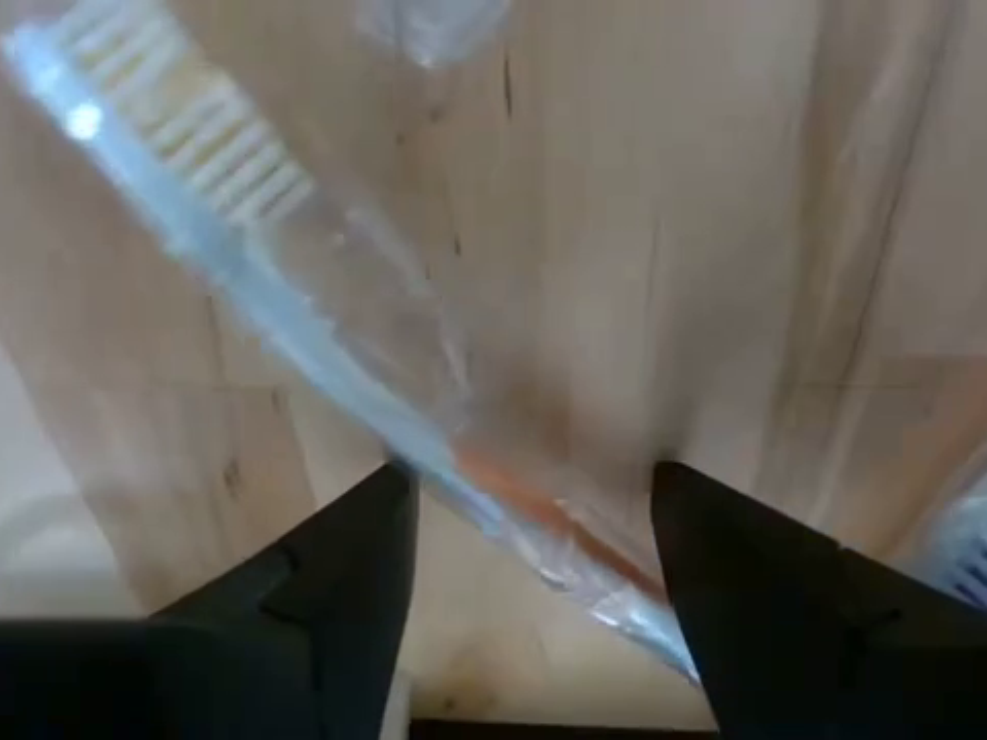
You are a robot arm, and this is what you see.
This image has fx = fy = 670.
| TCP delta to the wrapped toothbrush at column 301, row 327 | left: 35 millimeters, then up: 28 millimeters, then back: 4 millimeters |
